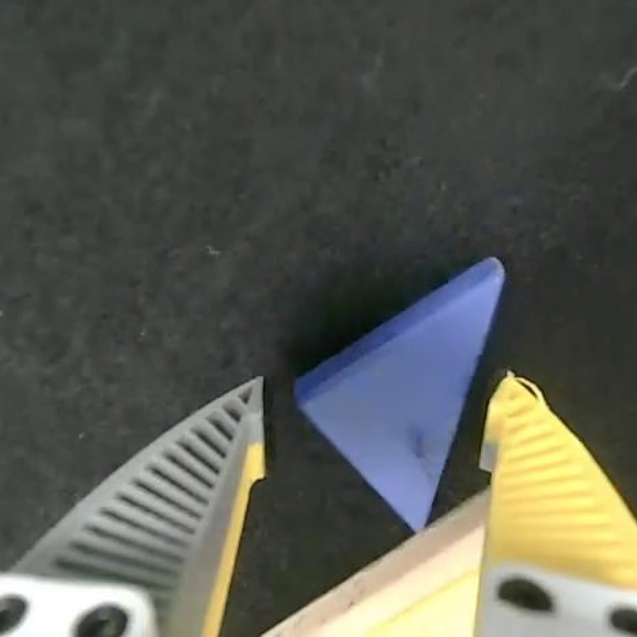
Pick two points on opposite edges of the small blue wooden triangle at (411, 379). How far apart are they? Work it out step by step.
True size: about 2.7 cm
Edges: (335, 355), (464, 397)
Size in pixels = sqrt((464 - 335)^2 + (397 - 355)^2) = 136 px
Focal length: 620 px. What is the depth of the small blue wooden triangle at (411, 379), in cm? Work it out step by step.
Depth = focal length * true size / size in pixels = 620 * 2.7 / 136 = 12.3 cm
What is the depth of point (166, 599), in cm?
7.6
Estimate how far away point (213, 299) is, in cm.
11.6
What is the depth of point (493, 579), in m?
0.075
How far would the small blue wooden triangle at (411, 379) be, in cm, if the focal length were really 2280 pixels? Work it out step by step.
Depth = focal length * true size / size in pixels = 2280 * 2.7 / 136 = 45.3 cm
